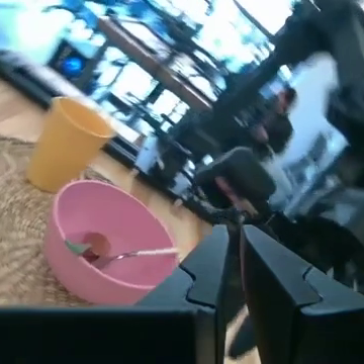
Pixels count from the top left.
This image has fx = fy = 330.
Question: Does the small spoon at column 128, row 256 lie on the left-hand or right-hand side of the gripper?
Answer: left

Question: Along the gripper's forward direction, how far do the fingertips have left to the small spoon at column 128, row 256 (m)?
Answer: 0.253 m

